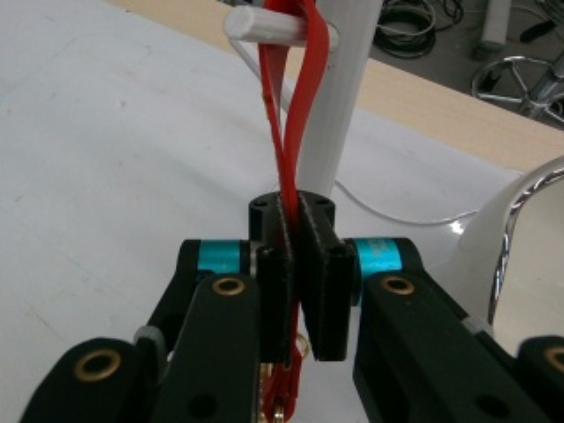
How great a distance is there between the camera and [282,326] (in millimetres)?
83

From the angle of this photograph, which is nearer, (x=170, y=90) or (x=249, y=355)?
(x=249, y=355)

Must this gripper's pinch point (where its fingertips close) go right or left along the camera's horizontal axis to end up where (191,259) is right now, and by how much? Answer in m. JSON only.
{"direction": "left", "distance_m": 0.020}

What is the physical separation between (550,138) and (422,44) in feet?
3.825

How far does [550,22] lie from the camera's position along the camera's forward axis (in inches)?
31.67

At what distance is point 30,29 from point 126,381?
0.396m

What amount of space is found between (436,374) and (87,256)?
0.216 metres

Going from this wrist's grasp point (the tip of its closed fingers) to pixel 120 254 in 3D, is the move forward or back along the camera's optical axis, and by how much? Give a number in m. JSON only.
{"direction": "forward", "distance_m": 0.109}

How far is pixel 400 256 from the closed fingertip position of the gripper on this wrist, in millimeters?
38

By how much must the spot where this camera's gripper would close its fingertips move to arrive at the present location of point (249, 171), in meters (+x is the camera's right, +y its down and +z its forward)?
(-0.021, -0.033, 0.142)

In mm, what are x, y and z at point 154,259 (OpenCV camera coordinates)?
(-76, 29, 221)

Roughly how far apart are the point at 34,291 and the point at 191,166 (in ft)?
0.399

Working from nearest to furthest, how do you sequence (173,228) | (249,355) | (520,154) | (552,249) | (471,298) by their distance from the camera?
1. (249,355)
2. (471,298)
3. (552,249)
4. (173,228)
5. (520,154)

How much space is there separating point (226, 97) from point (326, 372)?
203mm

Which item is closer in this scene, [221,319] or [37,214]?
[221,319]

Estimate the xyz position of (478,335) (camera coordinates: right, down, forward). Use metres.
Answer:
(0.033, 0.021, 0.067)

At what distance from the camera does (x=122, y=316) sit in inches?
8.02

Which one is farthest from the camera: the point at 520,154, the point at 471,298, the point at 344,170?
the point at 520,154

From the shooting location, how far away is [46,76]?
0.977 feet

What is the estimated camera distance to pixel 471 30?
1.358m

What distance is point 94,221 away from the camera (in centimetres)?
23.3

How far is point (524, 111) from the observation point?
40.79 inches

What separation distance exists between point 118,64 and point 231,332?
1.024ft

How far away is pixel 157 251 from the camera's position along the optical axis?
0.736ft

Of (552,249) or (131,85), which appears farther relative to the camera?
(131,85)

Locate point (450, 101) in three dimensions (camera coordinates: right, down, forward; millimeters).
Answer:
(133, -88, 316)

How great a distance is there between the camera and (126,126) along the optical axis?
273mm
